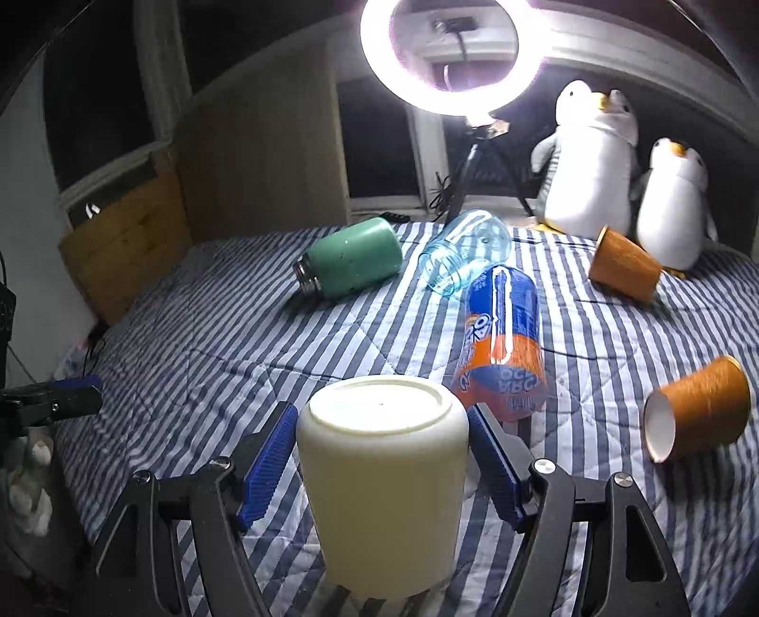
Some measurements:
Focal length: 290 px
(1) Measure longest side of the green bottle.
Solution: 12.3 cm
(2) Does the green bottle have a width larger than 4.2 cm?
Solution: yes
